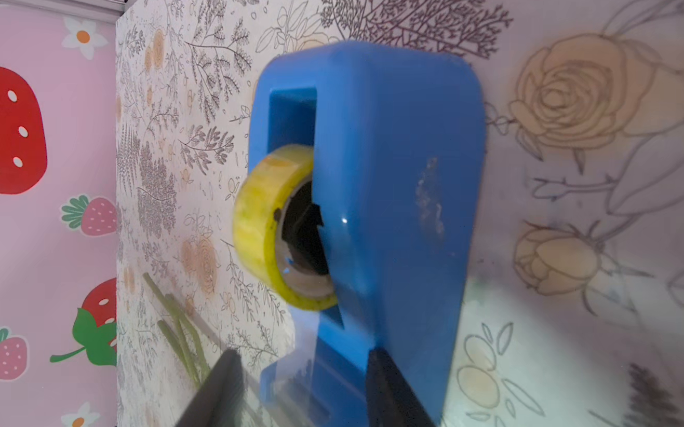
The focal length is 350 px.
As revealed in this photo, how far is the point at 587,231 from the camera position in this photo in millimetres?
93

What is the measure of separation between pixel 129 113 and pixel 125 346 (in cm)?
33.2

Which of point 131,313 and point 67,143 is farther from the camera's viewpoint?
point 67,143

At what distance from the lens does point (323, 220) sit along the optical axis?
89 mm

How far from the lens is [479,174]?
0.11 meters

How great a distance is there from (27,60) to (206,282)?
49.3 centimetres

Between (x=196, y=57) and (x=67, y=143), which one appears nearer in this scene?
(x=196, y=57)

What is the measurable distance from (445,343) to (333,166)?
6.9 centimetres

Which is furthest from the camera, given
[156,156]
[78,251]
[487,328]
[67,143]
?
[78,251]

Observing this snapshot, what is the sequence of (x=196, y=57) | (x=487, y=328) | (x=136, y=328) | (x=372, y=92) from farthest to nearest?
(x=136, y=328)
(x=196, y=57)
(x=487, y=328)
(x=372, y=92)

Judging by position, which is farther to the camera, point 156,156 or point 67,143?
point 67,143

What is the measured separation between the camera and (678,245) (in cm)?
8.2

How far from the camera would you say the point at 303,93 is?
0.09 m

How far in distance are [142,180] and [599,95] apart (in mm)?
443

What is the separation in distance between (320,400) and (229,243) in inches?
5.83

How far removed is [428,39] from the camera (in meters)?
0.12

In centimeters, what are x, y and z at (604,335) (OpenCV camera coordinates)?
(6.1, 2.6, 9.4)

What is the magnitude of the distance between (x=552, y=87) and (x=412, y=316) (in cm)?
6.7

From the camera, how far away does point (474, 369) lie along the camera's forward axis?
11.8 centimetres

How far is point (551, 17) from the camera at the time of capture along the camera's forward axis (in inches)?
3.60

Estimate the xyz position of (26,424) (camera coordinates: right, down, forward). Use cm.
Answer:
(-53.9, 33.4, 57.6)

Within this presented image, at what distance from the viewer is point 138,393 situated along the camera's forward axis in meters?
0.47

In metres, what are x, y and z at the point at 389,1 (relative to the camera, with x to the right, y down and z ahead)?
(0.017, -0.074, 0.125)
